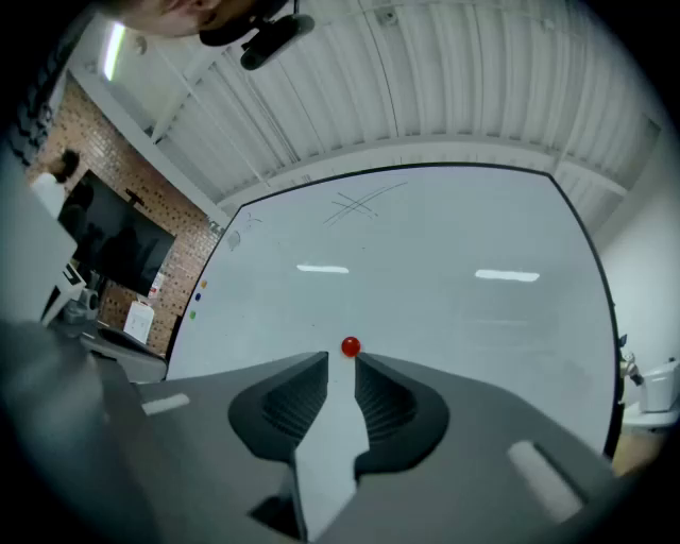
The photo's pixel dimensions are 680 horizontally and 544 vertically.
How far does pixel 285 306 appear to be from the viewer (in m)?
0.310

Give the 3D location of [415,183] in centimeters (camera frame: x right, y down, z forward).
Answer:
(18.9, -22.3, 35.8)

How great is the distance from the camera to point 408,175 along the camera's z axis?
15.02 inches

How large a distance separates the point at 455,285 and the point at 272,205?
61.2 centimetres

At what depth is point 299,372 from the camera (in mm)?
74

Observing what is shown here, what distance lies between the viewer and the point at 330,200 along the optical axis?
43.5 cm

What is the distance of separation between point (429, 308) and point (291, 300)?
250 millimetres

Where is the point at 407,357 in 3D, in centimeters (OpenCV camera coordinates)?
(9.1, 12.0, 19.8)

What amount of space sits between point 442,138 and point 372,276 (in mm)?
1742

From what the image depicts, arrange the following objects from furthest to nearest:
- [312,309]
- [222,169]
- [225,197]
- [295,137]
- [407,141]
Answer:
1. [225,197]
2. [222,169]
3. [295,137]
4. [407,141]
5. [312,309]

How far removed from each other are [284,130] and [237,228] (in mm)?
1537

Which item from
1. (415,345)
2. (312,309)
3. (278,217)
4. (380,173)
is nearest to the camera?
(415,345)

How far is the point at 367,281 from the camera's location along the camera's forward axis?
0.277 meters

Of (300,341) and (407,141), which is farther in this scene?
(407,141)

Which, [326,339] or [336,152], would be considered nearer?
[326,339]

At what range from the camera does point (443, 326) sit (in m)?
0.199

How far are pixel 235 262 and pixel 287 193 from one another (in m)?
0.313

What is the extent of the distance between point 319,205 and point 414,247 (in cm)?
29.5

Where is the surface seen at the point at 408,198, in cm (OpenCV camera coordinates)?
(15.7, -17.0, 34.1)

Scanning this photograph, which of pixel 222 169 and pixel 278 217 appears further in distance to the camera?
pixel 222 169

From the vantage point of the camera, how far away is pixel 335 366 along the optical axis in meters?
0.224

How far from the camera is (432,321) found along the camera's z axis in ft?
0.684

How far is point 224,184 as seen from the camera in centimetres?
198.4
